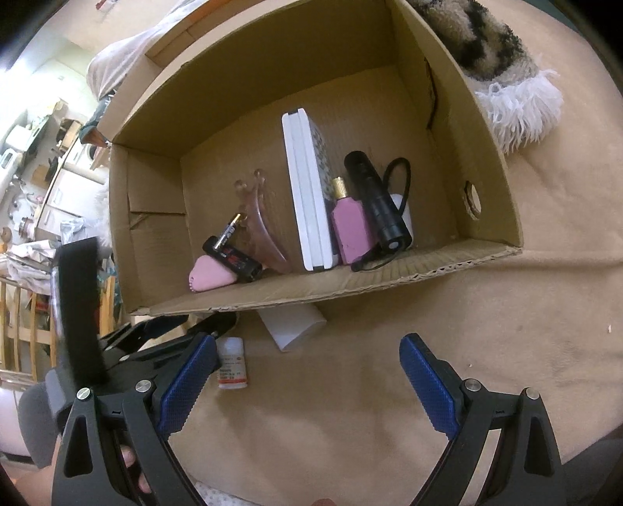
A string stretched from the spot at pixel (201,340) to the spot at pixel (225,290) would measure 3.7 in.
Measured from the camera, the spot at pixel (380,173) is 6.8 in away.
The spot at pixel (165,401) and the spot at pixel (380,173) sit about 7.6 in from each other.
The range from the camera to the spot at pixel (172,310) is 5.8 in.
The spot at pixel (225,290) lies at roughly 7.5 in from the camera.
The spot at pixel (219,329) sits 6.8 in from the camera.
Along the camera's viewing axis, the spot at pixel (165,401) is 2.3 in out.
